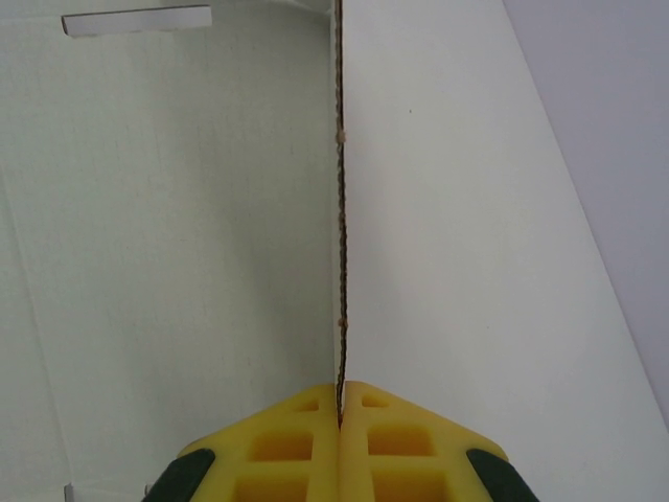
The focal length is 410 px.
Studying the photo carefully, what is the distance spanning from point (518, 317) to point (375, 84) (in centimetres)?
21.7

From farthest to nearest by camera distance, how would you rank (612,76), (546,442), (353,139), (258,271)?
1. (612,76)
2. (546,442)
3. (353,139)
4. (258,271)

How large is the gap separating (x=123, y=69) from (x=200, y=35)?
4.5 cm

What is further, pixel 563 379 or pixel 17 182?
pixel 563 379

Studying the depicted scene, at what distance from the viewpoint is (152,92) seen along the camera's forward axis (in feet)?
0.646

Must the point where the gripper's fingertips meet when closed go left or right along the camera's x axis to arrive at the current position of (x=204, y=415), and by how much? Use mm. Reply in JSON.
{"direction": "left", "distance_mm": 62}

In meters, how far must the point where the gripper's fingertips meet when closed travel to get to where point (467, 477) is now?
0.041

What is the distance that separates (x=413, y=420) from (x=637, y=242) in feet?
1.482

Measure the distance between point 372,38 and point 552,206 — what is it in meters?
0.242

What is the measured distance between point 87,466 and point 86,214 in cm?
10.3

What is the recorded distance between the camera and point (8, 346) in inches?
6.09

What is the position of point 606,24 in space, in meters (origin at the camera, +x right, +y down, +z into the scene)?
(0.249, -0.208, 0.373)

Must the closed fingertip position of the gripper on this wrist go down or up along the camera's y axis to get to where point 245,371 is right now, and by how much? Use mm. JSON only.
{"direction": "down", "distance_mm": 24}

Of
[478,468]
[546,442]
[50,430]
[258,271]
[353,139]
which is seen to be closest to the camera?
[478,468]

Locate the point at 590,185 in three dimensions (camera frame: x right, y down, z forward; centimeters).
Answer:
(26.9, -6.9, 42.9)

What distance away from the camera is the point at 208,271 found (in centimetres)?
19.8

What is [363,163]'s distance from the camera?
10.63 inches

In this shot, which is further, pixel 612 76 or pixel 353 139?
pixel 612 76

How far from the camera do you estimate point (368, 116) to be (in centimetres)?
28.2

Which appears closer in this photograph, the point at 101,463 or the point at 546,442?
the point at 101,463

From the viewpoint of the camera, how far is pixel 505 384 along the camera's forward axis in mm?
307

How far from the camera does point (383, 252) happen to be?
26.5 cm

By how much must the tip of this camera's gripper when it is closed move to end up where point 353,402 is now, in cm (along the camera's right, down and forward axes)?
(0.2, -0.5, -1.2)

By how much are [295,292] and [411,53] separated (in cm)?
22.2

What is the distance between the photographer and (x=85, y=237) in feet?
0.575

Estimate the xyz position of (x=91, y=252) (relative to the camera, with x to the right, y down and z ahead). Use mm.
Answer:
(-106, 1, 176)

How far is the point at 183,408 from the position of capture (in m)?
0.182
